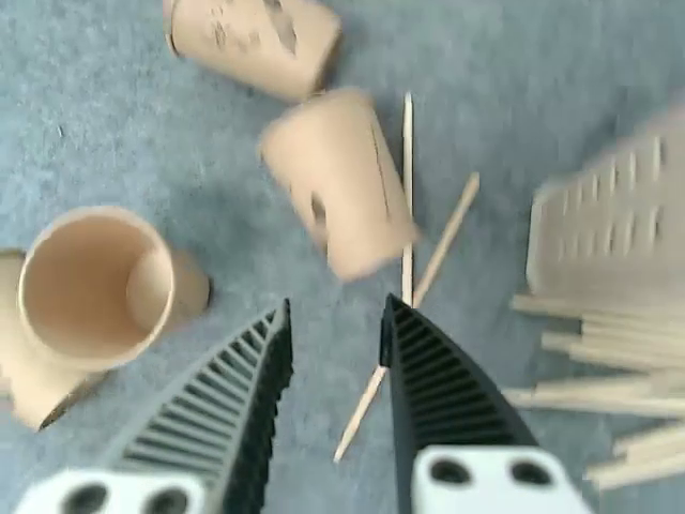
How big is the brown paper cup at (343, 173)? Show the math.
True size ≈ 9.1 cm
Edges: (303, 105), (393, 256)
Size in the image = √((393 − 303)² + (256 − 105)²) = 176 px
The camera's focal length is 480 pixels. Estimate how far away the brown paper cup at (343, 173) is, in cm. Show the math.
Depth = focal length × true size ÷ size in the image = 480 × 9.1 ÷ 176 = 24.8 cm
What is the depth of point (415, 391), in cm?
9.9
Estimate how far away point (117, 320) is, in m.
0.290
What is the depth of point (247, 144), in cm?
32.0
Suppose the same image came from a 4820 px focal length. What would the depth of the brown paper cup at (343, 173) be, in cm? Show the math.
Depth = focal length × true size ÷ size in the image = 4820 × 9.1 ÷ 176 = 249.2 cm
